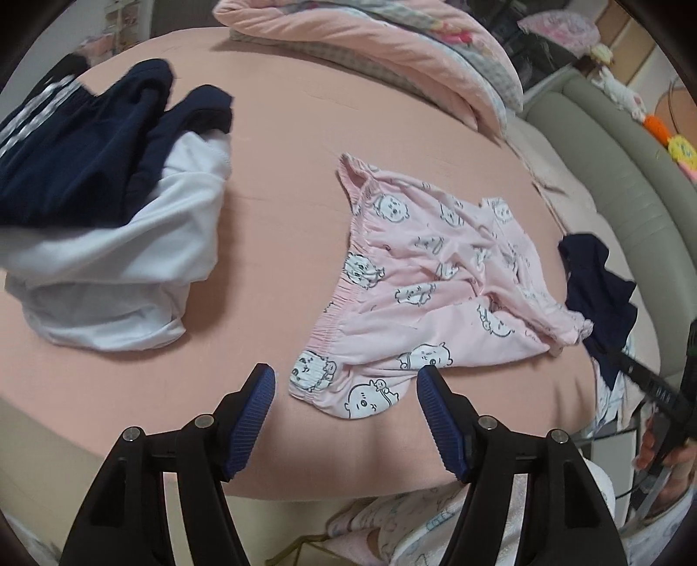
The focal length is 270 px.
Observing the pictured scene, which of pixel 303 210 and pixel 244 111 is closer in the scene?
pixel 303 210

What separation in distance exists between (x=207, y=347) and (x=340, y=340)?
3.68 inches

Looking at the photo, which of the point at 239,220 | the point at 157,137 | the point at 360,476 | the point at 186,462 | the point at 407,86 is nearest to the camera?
the point at 186,462

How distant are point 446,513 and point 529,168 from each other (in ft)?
2.957

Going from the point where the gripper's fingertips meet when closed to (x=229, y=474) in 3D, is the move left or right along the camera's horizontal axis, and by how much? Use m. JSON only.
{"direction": "left", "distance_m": 0.032}

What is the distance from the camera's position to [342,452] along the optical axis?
0.161 m

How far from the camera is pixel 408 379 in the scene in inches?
7.66

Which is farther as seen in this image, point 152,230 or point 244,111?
point 244,111

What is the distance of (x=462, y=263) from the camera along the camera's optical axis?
26.6 centimetres

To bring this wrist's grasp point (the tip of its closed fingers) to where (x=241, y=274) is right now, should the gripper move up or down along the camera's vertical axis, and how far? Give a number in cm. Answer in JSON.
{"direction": "up", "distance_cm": 5.2}

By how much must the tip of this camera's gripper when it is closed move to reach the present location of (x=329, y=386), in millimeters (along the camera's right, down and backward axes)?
(-8, 22, -34)

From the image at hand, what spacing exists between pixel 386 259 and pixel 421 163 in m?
0.228

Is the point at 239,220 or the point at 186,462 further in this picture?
the point at 239,220

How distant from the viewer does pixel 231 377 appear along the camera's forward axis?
0.537 ft

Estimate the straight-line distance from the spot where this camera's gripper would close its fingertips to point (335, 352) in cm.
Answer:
3.8

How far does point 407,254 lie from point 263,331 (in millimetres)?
146

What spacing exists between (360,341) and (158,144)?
0.175 metres

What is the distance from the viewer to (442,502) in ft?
0.639

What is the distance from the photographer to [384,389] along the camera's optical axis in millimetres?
186

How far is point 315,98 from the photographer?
38.8 centimetres

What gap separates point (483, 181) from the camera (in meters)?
0.419

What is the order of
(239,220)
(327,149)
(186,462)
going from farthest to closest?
(327,149), (239,220), (186,462)

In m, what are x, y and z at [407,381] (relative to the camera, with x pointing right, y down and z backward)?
(0.049, 0.065, -0.194)

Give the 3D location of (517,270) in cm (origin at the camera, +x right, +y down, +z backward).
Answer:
(23.7, -3.6, -30.7)

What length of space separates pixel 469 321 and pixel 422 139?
38.3 centimetres

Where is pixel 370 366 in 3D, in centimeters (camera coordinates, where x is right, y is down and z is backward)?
(1.9, 5.0, -18.5)

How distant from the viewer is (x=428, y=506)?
212 mm
